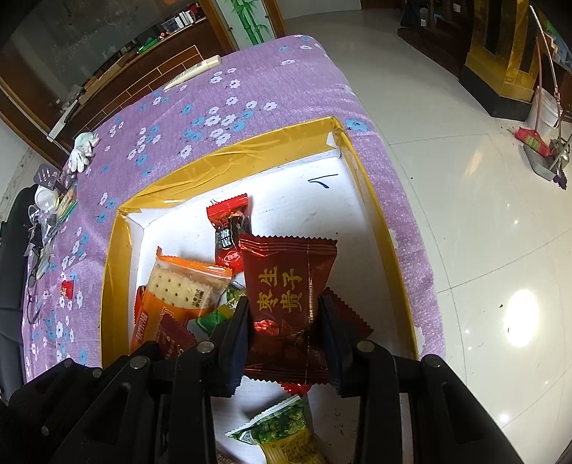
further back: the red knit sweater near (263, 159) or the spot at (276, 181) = not in the image
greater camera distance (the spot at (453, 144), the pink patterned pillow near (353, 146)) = no pink patterned pillow in this image
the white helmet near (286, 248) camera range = not in view
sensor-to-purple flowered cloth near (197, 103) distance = 314 millimeters
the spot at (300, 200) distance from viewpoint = 176 millimeters
